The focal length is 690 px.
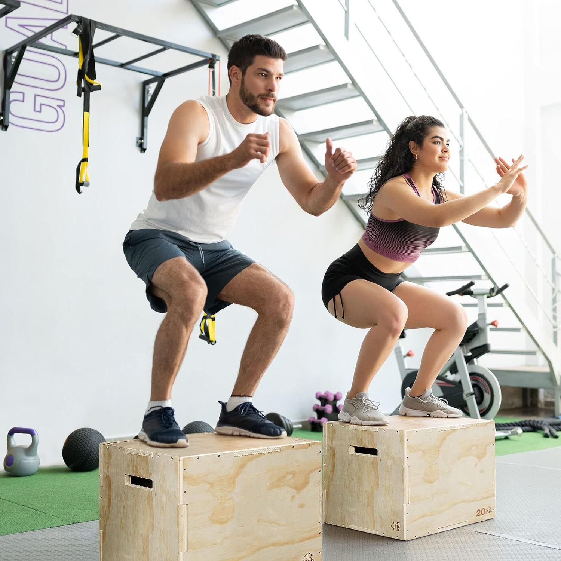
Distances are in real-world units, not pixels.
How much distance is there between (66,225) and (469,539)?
8.71 ft

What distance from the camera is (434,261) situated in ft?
18.6

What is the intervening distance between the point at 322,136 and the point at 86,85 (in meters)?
2.25

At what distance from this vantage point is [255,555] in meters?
1.84

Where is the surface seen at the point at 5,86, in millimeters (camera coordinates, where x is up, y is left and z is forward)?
(1009, 1429, 3605)

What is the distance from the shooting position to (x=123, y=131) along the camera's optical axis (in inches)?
161

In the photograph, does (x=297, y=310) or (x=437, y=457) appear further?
(x=297, y=310)

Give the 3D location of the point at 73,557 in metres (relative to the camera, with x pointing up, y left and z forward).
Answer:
(-0.82, 0.61, 2.04)

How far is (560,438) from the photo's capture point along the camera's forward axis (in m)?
4.50

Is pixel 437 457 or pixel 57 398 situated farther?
pixel 57 398

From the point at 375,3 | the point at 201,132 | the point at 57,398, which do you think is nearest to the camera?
the point at 201,132

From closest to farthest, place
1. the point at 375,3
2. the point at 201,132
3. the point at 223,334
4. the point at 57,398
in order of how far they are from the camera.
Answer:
the point at 201,132, the point at 57,398, the point at 223,334, the point at 375,3

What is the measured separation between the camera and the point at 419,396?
9.00 ft

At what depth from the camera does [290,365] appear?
488 centimetres

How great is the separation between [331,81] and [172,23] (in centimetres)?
112

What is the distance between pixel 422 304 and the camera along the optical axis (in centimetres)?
265

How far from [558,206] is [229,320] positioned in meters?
3.38

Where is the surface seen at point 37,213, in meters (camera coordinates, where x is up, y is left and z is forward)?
(0.36, 1.30, 3.72)

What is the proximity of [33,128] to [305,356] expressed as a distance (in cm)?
239

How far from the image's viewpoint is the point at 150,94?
420 centimetres

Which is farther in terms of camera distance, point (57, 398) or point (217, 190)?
point (57, 398)

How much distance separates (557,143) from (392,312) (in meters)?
4.55

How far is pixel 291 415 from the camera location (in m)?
4.86
